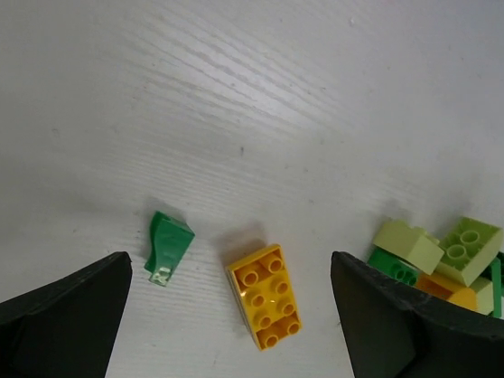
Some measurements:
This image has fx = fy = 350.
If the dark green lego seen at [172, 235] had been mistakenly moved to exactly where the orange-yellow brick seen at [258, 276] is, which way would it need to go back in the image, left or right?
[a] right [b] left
[b] left
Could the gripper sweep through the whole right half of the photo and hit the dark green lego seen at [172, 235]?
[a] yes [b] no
[b] no
